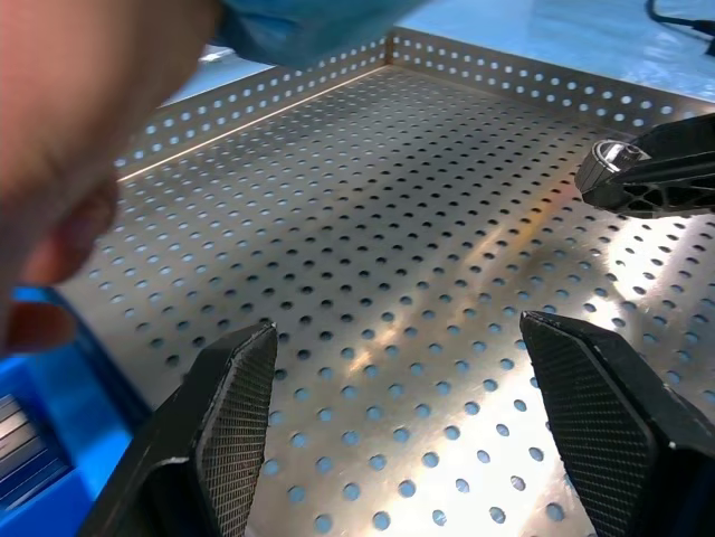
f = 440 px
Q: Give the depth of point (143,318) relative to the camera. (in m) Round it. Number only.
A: 0.25
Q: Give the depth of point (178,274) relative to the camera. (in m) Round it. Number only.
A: 0.27
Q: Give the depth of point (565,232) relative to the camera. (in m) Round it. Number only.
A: 0.29
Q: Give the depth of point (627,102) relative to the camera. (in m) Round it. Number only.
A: 0.39
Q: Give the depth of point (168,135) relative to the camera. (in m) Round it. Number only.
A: 0.38
